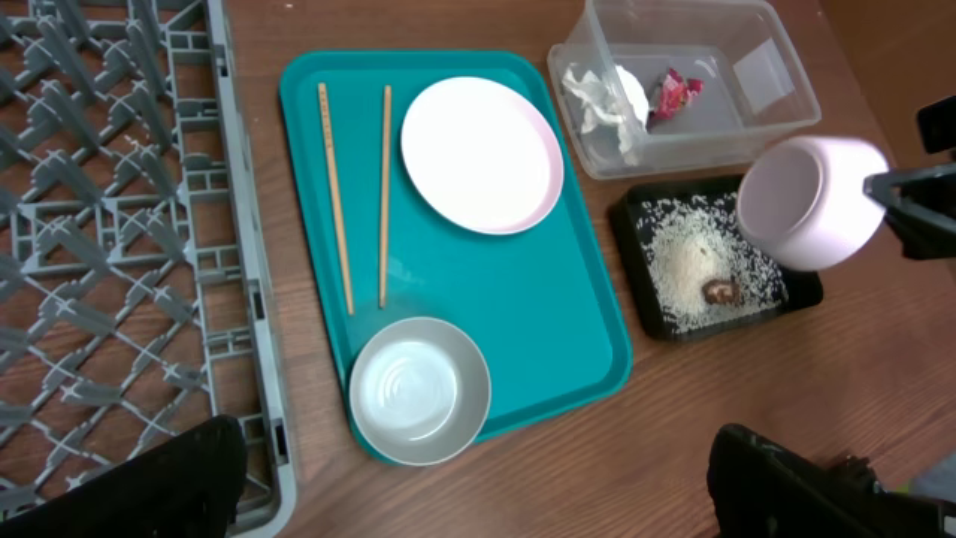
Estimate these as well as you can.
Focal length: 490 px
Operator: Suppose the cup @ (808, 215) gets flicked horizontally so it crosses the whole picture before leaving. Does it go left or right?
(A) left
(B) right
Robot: A
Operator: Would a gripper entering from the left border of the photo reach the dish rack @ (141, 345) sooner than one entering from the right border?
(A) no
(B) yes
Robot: B
